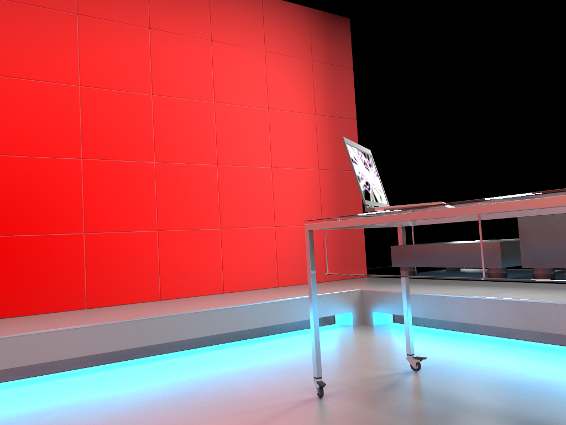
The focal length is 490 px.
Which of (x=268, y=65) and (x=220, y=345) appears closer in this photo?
(x=220, y=345)

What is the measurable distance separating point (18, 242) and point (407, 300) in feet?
7.76

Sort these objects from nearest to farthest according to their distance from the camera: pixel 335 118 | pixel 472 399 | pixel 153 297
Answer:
1. pixel 472 399
2. pixel 153 297
3. pixel 335 118

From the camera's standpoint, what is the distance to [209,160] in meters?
3.81

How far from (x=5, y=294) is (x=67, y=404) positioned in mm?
1298

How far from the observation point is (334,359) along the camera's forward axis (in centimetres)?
250

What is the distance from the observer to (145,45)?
3603 mm

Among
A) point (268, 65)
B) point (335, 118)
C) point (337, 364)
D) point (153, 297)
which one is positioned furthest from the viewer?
point (335, 118)

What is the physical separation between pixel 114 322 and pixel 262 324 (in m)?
0.90

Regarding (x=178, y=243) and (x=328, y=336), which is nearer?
(x=328, y=336)

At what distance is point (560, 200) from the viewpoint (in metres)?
1.12

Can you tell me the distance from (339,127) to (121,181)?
6.85 ft

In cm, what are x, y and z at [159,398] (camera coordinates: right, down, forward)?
(-51, 76, 202)

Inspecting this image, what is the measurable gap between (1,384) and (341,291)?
207 centimetres

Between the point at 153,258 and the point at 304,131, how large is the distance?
1733 millimetres

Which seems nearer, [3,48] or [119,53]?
[3,48]

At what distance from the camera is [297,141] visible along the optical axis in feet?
14.1

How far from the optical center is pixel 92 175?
10.9 ft

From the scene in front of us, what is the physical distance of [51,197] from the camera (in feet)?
10.4

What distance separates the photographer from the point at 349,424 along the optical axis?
1.61 meters

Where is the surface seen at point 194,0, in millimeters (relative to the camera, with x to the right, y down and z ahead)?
(-697, -1662, 3853)

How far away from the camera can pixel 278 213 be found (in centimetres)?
411

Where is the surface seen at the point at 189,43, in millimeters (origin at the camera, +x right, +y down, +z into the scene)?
(-722, -1310, 3802)
